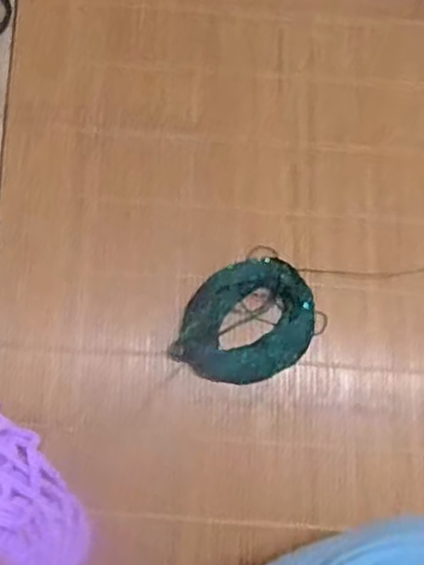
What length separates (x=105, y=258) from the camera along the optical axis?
0.548m

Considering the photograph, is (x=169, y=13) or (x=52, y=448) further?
(x=169, y=13)

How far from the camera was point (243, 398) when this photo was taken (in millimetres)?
534

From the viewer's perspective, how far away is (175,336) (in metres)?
0.535

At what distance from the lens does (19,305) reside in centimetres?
52.9

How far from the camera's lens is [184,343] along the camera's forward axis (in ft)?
1.750

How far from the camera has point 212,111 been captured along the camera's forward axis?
1.930 ft

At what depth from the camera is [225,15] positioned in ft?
2.027

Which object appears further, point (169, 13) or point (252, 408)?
point (169, 13)

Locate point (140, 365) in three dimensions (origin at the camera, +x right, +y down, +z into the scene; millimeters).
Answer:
(-55, 64, 529)

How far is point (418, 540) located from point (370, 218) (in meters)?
0.266

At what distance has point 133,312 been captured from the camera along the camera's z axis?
538mm

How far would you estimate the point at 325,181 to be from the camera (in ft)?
1.917

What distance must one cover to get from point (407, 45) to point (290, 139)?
139 millimetres

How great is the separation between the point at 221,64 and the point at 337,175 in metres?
0.135

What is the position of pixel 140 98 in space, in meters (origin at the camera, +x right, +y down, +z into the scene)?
(-0.061, -0.152, 0.584)

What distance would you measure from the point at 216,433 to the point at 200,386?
0.121 ft

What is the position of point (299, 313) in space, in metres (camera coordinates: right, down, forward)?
(0.065, 0.024, 0.545)

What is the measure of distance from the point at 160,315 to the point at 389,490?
214 mm

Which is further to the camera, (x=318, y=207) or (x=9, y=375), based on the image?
(x=318, y=207)

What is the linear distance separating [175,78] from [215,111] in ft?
0.144
